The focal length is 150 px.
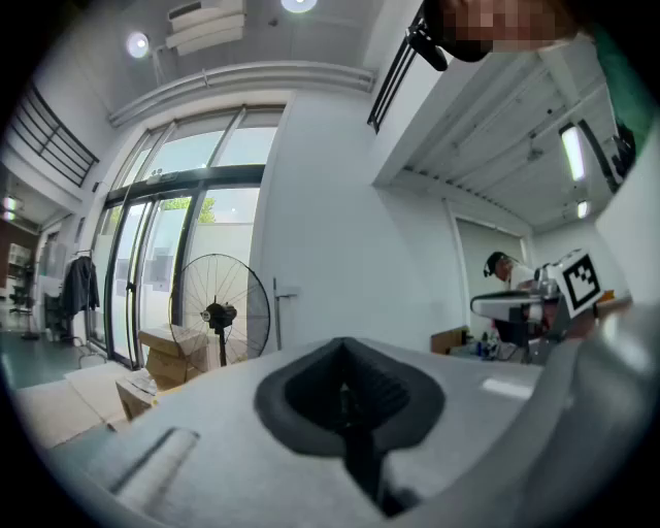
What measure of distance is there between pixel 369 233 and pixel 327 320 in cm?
90.4

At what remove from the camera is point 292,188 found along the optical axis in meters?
1.446

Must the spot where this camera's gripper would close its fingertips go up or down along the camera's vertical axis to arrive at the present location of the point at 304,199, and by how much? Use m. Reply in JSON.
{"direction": "up", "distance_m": 0.656}

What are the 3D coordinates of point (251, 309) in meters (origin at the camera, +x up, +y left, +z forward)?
(-0.381, 0.659, 1.089)

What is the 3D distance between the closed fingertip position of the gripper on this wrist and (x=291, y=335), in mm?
1243

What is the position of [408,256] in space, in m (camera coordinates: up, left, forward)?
(0.049, -0.765, 1.541)

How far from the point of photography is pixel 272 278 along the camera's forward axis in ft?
4.031

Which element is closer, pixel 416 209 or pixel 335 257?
pixel 335 257

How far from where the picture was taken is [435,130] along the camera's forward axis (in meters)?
1.116

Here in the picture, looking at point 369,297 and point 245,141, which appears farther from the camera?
point 245,141

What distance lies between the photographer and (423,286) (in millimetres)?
1504

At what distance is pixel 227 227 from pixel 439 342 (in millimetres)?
2715

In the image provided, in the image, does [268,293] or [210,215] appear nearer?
[268,293]

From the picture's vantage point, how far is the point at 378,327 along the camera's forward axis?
1.318 m

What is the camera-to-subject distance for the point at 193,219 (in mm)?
1440

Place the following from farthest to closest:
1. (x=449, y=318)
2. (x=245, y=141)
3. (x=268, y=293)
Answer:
(x=245, y=141), (x=449, y=318), (x=268, y=293)

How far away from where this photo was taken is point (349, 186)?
5.188ft

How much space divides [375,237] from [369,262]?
0.268 metres

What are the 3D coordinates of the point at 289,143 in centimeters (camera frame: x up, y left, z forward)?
(141.7, 56.4, 157.3)

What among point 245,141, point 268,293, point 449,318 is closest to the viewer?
point 268,293

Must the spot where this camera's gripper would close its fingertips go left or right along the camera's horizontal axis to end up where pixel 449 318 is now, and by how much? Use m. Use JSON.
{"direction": "right", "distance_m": 1.293}

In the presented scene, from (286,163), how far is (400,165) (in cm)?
121.6

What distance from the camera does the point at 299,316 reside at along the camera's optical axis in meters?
1.209

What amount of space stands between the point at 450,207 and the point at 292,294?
2.325 m

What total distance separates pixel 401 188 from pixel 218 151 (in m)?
2.662

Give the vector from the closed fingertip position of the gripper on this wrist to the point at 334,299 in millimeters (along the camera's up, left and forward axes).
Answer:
(-276, 19, 1185)

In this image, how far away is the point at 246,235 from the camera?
157.1 cm
